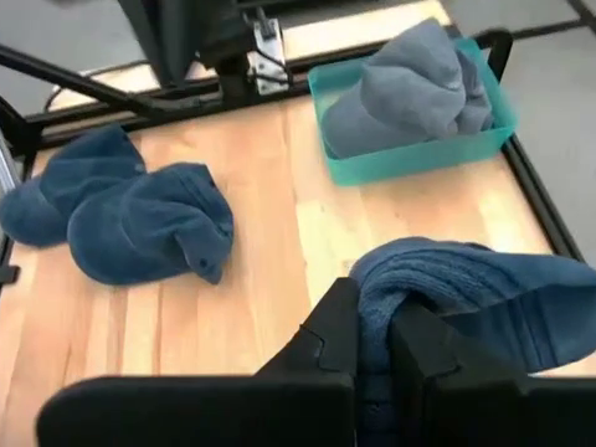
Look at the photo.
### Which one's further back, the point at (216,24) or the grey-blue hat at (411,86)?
That's the point at (216,24).

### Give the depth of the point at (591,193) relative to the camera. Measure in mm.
The point at (591,193) sits about 1407 millimeters away.

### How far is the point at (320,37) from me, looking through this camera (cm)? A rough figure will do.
That's 72 centimeters.

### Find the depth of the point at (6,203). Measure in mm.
About 587 millimeters.

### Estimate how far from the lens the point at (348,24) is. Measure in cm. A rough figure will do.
About 73 centimeters from the camera.

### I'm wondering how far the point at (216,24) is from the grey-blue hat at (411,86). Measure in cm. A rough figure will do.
Approximately 28 centimeters.

